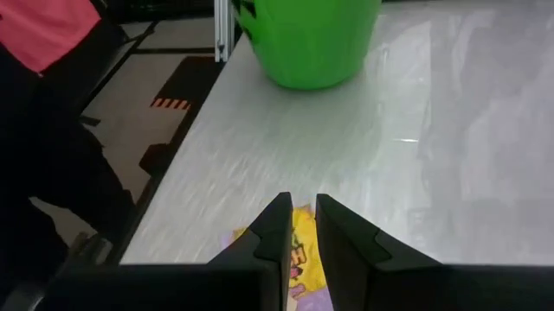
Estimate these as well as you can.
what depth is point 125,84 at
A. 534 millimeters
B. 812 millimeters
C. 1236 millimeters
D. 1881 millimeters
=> D.
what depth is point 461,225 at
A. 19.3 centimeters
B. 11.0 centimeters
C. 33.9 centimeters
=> A.
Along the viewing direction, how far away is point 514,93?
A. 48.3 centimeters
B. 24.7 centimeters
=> B.
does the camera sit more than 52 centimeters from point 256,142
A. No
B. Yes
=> A.
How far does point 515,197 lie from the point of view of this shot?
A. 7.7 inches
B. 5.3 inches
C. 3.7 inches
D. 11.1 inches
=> A.
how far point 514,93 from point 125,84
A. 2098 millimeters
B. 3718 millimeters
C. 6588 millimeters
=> A.
